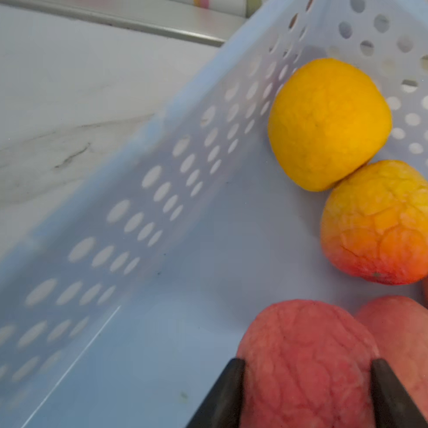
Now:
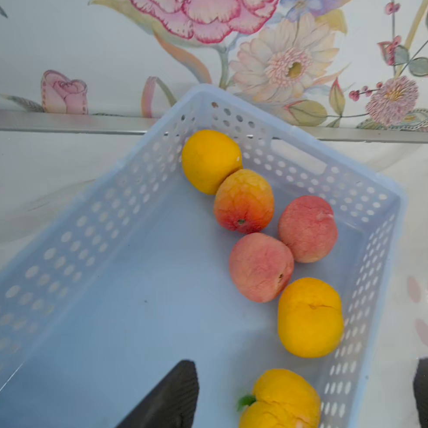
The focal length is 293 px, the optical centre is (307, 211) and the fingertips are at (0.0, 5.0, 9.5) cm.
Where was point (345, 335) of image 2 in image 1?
out of view
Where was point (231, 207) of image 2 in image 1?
[372, 252]
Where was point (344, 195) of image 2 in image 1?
out of view
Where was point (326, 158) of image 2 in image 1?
out of view
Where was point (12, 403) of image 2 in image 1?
out of view
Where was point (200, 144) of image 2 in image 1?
[321, 95]
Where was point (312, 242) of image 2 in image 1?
out of view
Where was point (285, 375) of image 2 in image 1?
out of view
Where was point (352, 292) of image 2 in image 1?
out of view
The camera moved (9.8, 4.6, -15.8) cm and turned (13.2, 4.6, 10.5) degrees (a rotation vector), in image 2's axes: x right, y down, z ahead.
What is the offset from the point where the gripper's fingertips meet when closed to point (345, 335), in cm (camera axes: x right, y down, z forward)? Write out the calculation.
In image 1: out of view, so can't triangulate
Estimated depth: about 27.2 cm
Right of the camera: about 3.5 cm
Down from the camera: about 10.8 cm
Offset = (right, down, depth) - fingertips = (3.5, 10.8, 27.2) - (0.0, 5.0, 9.5) = (3.5, 5.8, 17.7) cm
Would the fingertips close on that exact spot? no
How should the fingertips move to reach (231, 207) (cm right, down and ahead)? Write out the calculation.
In image 1: (372, 252)
Lens distortion: small
With the camera's turn undone = (372, 252) rotated by (-13.2, -4.6, -10.5) degrees = (364, 312)
Shift in x = 364 - 231 = 133 px
Pixels from centre = 364 - 307 = 57 px
Depth = (focal length * move right - pixels from centre * move ahead) / shift = (293 * 9.8 - 57 * (-15.8)) / 133 = (2871.4 - (-900.6)) / 133 = 3772 / 133 = 28.4 cm
Right of the camera = (x - centre x) * depth / focal length = (231 - 307) * 28.4 / 293 = -7.4 cm
Down from the camera = (y - centre y) * depth / focal length = (207 - 211) * 28.4 / 293 = -0.4 cm
Offset = (right, down, depth) - fingertips = (-7.4, -0.4, 28.4) - (0.0, 5.0, 9.5) = (-7.4, -5.4, 18.9) cm
Would the fingertips close on that exact spot? no
